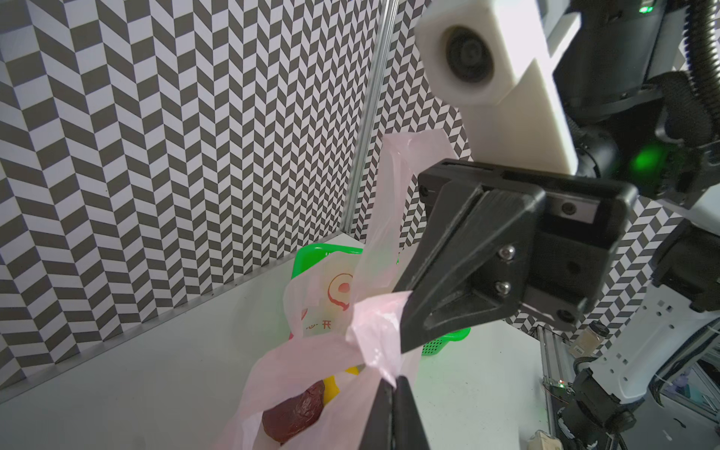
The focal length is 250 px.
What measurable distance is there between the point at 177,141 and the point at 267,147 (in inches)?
6.61

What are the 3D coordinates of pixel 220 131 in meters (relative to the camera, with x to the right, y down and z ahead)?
(-0.298, -0.191, 0.447)

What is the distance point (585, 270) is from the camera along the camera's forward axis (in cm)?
11.2

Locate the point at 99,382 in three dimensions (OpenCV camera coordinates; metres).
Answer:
(-0.415, 0.180, 0.360)

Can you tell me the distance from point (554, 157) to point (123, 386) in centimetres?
56.9

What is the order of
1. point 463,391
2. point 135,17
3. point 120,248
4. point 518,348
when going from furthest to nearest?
point 518,348, point 463,391, point 120,248, point 135,17

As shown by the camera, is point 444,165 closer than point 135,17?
Yes

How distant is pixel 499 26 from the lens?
0.077 meters

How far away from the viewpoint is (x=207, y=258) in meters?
0.525

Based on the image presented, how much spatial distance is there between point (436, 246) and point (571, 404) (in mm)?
589

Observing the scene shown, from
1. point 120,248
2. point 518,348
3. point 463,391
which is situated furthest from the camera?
point 518,348

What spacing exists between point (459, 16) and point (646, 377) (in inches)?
21.63

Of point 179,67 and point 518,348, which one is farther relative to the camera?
point 518,348

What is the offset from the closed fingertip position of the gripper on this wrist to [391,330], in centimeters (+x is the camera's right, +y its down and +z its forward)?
(0.2, -1.9, 0.8)

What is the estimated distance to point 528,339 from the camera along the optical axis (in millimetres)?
709

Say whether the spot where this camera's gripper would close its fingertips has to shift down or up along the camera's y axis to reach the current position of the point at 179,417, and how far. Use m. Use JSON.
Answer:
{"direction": "down", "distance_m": 0.172}

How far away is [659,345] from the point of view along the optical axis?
1.187 feet

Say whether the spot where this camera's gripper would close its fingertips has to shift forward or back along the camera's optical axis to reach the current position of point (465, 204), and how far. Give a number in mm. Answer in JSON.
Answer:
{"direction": "forward", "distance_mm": 26}

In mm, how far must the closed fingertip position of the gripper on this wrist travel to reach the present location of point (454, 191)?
91

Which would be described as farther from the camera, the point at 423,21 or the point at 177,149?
the point at 177,149

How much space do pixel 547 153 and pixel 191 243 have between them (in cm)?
58.2

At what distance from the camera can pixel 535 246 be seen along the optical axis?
0.403 feet

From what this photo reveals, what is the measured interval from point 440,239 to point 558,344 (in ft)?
2.648

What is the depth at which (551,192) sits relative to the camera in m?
0.113

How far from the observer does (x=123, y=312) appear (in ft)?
1.393

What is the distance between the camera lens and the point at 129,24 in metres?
0.309

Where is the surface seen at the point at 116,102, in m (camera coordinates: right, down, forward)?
(-0.351, -0.174, 0.326)
